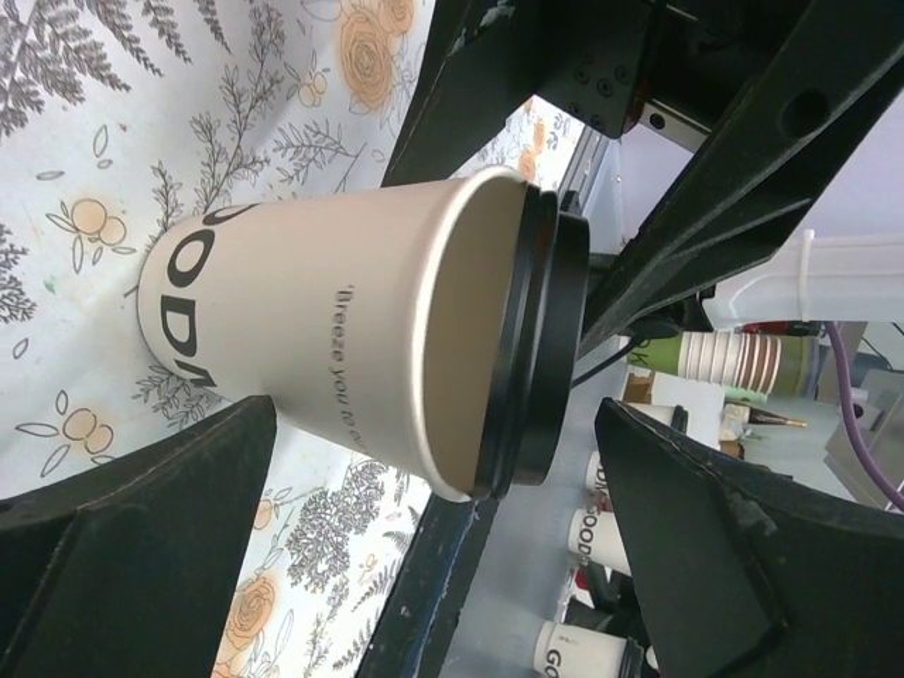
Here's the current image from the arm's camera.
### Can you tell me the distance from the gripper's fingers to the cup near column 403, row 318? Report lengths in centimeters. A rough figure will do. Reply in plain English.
Straight-line range from the fingertips to the cup near column 403, row 318: 5 cm.

